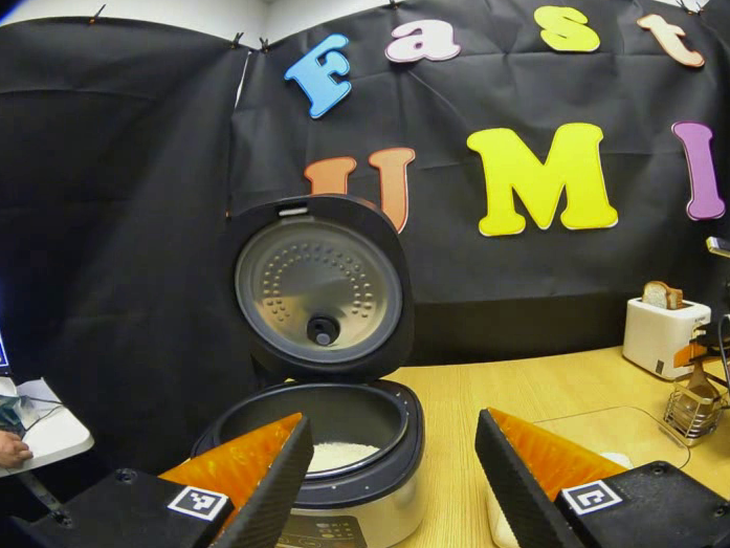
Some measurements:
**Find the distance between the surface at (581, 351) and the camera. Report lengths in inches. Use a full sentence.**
The depth of the surface at (581, 351) is 26.6 in.

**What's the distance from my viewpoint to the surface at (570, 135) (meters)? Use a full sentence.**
The surface at (570, 135) sits 0.600 m from the camera.

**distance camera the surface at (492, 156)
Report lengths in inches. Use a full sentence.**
The depth of the surface at (492, 156) is 27.3 in.

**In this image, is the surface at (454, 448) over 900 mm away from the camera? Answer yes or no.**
No.

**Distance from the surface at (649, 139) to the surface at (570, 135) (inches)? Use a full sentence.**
The actual distance between the surface at (570, 135) and the surface at (649, 139) is close to 8.5 in.

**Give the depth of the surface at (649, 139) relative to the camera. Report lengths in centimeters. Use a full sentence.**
The surface at (649, 139) lies at roughly 50.4 cm from the camera.

